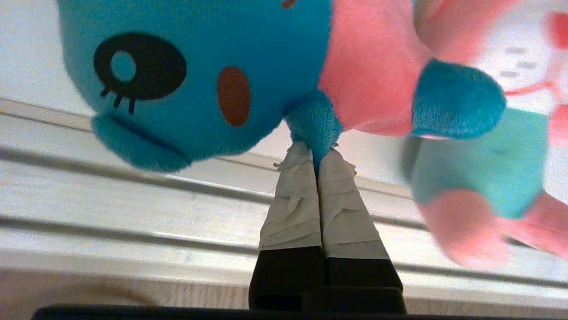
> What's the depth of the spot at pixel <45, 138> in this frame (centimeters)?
20.2 centimeters
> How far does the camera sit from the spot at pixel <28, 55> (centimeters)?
18.7 centimeters
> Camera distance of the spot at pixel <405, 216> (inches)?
11.8 inches
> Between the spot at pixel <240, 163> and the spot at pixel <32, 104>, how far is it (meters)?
0.148 meters
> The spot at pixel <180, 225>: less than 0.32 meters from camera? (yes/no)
yes
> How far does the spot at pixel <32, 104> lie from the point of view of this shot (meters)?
0.196 meters
